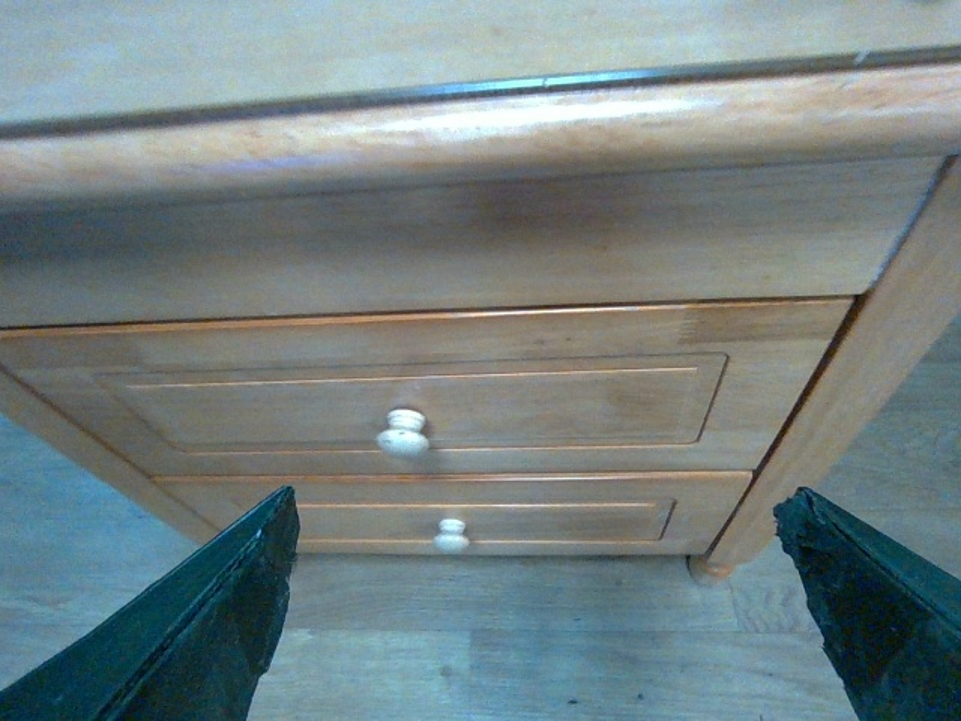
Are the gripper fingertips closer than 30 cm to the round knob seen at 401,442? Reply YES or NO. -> YES.
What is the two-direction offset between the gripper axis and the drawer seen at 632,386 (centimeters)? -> Right by 5.8 cm, down by 6.8 cm.
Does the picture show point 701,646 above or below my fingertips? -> Below.
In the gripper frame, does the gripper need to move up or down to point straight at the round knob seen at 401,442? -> Down.
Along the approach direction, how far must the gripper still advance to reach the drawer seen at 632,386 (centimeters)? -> 14.6 cm.
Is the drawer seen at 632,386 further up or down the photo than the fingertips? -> Up.
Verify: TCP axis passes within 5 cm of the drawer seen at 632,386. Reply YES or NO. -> NO.
